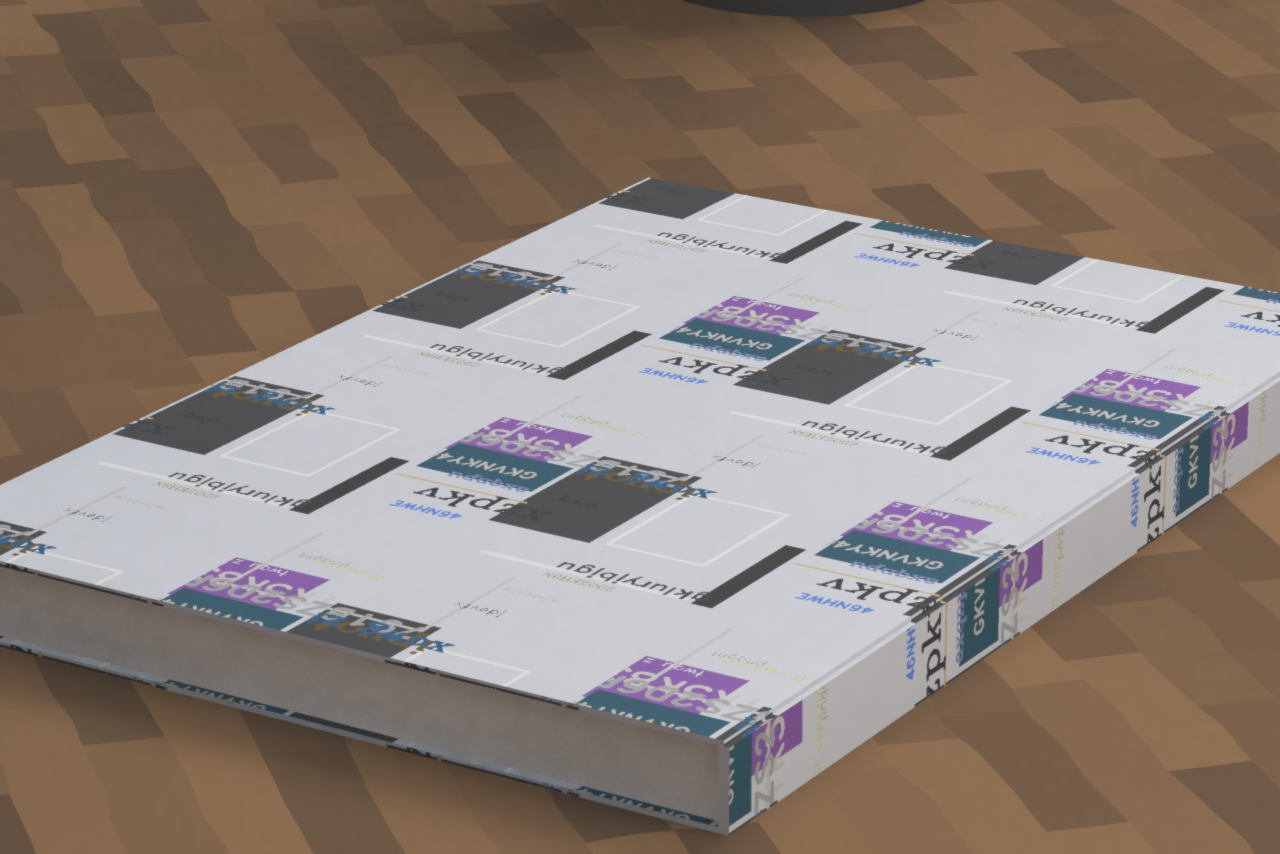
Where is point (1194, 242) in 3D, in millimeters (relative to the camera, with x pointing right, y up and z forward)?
(118, 39, 1035)

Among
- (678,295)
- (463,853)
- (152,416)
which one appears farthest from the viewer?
(678,295)

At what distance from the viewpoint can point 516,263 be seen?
3.186ft

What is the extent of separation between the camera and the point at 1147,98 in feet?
3.734

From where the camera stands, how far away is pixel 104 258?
1026 millimetres

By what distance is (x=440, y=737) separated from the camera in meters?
0.782

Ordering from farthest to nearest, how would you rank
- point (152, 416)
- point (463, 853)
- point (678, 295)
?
1. point (678, 295)
2. point (152, 416)
3. point (463, 853)

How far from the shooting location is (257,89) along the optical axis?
1147 mm

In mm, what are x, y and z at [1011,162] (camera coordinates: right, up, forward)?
(83, 59, 1090)

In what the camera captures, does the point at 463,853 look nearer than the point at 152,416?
Yes

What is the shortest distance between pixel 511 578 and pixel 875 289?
16.7 cm

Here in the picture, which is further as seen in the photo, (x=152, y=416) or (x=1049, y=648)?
(x=152, y=416)

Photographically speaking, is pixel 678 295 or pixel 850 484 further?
pixel 678 295

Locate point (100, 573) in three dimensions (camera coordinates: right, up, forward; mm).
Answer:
(-91, -25, 815)

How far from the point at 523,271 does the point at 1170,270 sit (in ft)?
0.471

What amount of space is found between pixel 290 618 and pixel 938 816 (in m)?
0.114

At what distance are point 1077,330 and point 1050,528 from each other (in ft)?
0.339

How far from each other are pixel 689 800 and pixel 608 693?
0.022 metres

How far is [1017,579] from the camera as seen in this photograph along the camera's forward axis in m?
0.826

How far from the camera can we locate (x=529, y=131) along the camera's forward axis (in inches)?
43.84

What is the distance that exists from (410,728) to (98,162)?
1.102 ft

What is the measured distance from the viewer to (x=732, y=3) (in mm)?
1210

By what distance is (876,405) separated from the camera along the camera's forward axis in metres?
0.892
